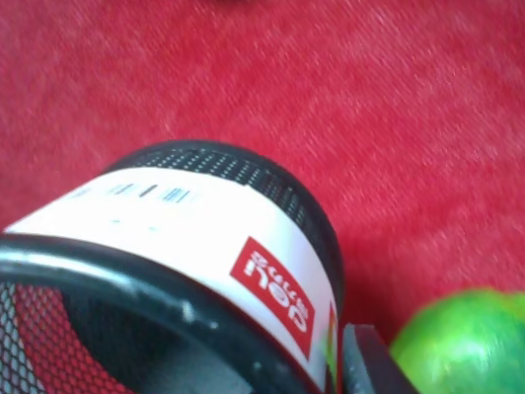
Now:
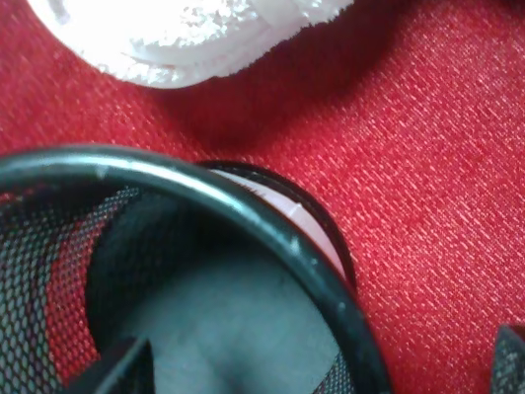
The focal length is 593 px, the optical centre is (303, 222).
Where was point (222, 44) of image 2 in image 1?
out of view
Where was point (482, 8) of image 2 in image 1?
out of view
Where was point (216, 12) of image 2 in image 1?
out of view
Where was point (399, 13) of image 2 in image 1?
out of view
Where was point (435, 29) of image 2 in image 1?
out of view
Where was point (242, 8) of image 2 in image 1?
out of view
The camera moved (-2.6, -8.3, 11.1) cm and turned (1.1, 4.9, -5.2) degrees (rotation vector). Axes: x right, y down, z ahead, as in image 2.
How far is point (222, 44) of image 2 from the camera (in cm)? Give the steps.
Match in image 1: out of view, so can't triangulate
Depth by eye ≈ 12.1 cm
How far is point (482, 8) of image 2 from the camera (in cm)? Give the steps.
Match in image 1: out of view, so can't triangulate
Depth by eye ≈ 16.6 cm
